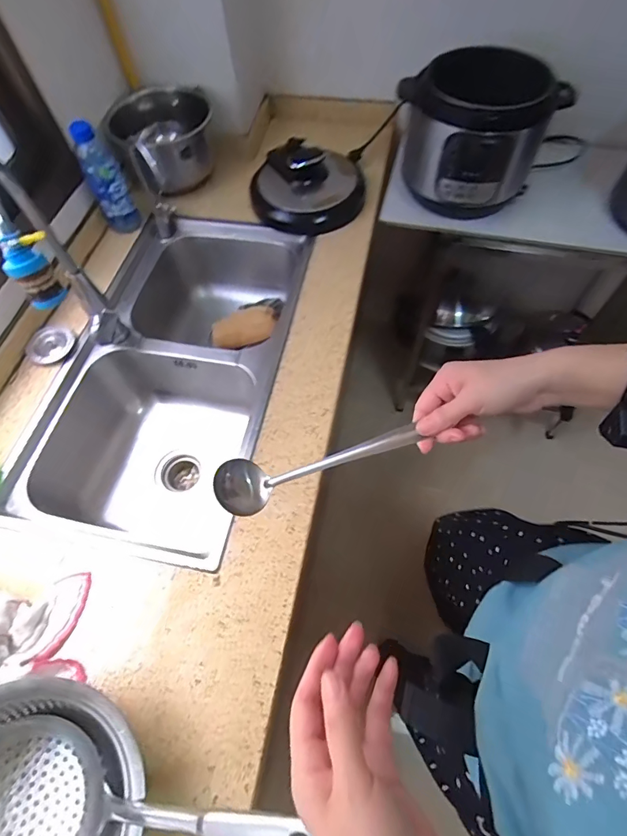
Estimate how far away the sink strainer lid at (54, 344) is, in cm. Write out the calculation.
Edge pixels: (27, 346), (74, 346)
Real size ≈ 8.9 cm
Apparent size = 74 − 27 = 47 px
Focal length ≈ 420 px
Distance from the camera = focal length × real size ÷ apparent size = 420 × 8.9 ÷ 47 = 79.5 cm
